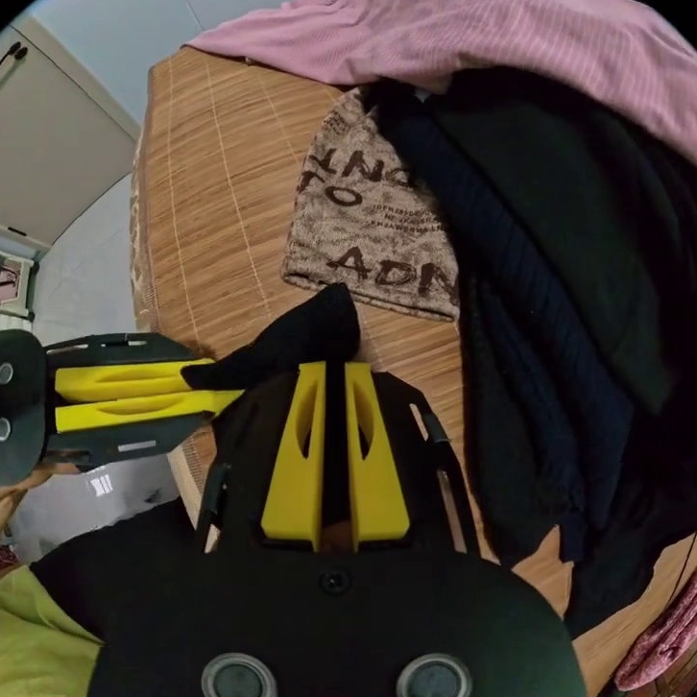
<question>what's the gap in depth from the point at (207,437) to the point at (178,225)
A) 6 cm
B) 3 cm
C) 2 cm
D) 9 cm</question>
<answer>A)</answer>
<question>How distant is the point at (207,437) from the point at (367,232)?
A) 31 cm
B) 65 cm</question>
<answer>A)</answer>
<question>Who is nearer to the camera, the point at (290,274) or the point at (147,170)?
A) the point at (290,274)
B) the point at (147,170)</question>
<answer>A)</answer>
<question>How far is the point at (362,182) from me, looking through this camera?
A) 67 cm
B) 32 cm</question>
<answer>B)</answer>
<question>I want to know how far the point at (448,296) is from the camera.
A) 29 cm
B) 46 cm</question>
<answer>A)</answer>
<question>Quick one: depth of the point at (367,232)?
A) 31 cm
B) 20 cm</question>
<answer>A)</answer>
<question>How long would a straight line from the point at (178,225) to the point at (362,182) be?
A) 28 cm
B) 13 cm</question>
<answer>A)</answer>
<question>Can you measure the point at (147,170) to the point at (448,296)?
A) 107 cm
B) 58 cm</question>
<answer>B)</answer>
